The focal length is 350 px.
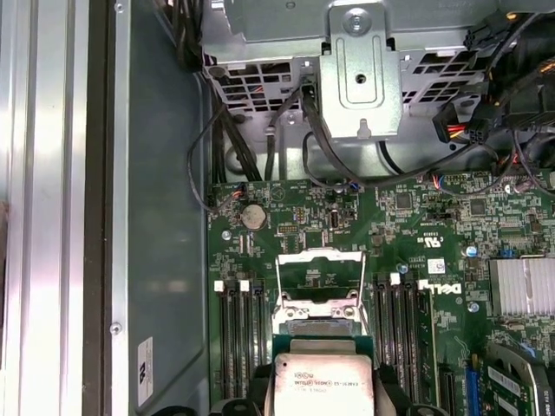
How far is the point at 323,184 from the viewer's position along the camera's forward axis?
0.917 ft

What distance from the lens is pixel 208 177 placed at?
28.1 centimetres

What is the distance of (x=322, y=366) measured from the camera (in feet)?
0.496

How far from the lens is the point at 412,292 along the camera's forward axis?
0.273 m

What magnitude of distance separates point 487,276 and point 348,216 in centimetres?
12.2

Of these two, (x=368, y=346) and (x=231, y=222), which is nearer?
(x=368, y=346)

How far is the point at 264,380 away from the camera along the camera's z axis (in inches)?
5.77

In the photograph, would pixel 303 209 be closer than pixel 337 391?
No

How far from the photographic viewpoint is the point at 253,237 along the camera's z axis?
0.925 feet

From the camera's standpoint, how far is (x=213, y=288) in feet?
0.916

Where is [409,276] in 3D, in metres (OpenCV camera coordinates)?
(0.107, 0.051, 0.276)

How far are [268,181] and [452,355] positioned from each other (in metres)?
0.204

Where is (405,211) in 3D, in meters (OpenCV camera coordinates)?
(0.105, -0.002, 0.280)

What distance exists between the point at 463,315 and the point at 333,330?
6.65 inches

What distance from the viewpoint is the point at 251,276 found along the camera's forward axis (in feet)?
0.919

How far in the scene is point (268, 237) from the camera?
282mm

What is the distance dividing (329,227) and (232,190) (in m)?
0.084

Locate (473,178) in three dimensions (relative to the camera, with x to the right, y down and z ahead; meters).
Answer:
(0.161, -0.028, 0.278)

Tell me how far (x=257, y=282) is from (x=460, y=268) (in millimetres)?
165

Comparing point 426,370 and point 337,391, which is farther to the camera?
point 426,370

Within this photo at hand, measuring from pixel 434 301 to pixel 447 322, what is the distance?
20mm
